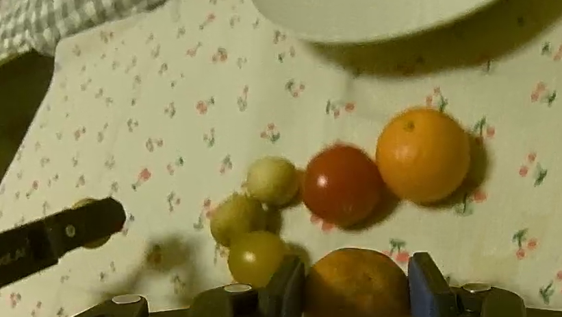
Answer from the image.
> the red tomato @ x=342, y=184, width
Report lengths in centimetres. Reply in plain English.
The real-world width of the red tomato @ x=342, y=184 is close to 3.5 centimetres.
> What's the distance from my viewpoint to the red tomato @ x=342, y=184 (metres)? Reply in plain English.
The red tomato @ x=342, y=184 has a depth from the camera of 0.218 metres.
